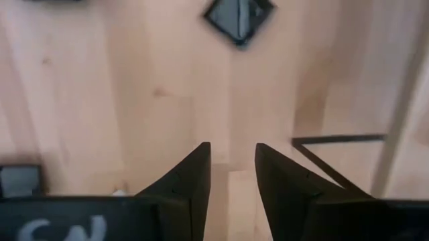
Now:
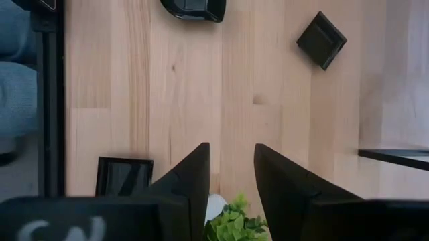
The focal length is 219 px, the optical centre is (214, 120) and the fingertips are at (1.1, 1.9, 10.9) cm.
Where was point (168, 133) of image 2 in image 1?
[58, 133]
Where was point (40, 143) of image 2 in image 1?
out of view
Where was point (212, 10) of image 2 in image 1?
out of view
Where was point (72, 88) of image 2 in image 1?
out of view
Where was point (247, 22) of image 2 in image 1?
out of view
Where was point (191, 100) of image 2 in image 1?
[77, 96]
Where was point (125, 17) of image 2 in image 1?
out of view
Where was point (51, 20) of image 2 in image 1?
out of view
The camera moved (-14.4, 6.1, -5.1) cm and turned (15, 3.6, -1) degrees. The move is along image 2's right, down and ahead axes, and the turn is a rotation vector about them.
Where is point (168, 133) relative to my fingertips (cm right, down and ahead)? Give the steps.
Match in image 1: (58, 133)
Lens distortion: small
Corrected for the turn = (58, 133) rotated by (-15, -3.6, 1) degrees = (26, 192)
Parallax in x = 26 − 168 = -142 px
Pixels from centre = 26 − 214 = -188 px
Depth = (focal length × move right − pixels from centre × move ahead) ÷ parallax = (219 × (-14.4) − (-188) × (-5.1)) ÷ (-142) = (-3153.6 − 958.8) ÷ (-142) = -4112.4 ÷ (-142) = 29.0 cm
Right of the camera = (x − centre x) × depth ÷ focal length = (168 − 214) × 29.0 ÷ 219 = -6.1 cm
Down from the camera = (y − centre y) × depth ÷ focal length = (133 − 120) × 29.0 ÷ 219 = 1.7 cm
Offset = (right, down, depth) − fingertips = (-6.1, 1.7, 29.0) − (1.1, 1.9, 10.9) = (-7.2, -0.2, 18.1) cm
Between the fingers? no
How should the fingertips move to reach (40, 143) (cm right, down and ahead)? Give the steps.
Match in image 1: out of view, so can't triangulate
Estimated depth ≈ 25.0 cm
Right of the camera ≈ -20.1 cm
Down from the camera ≈ 2.7 cm
Offset = (right, down, depth) − fingertips = (-20.1, 2.7, 25.0) − (1.1, 1.9, 10.9) = (-21.2, 0.8, 14.1) cm
Between the fingers? no
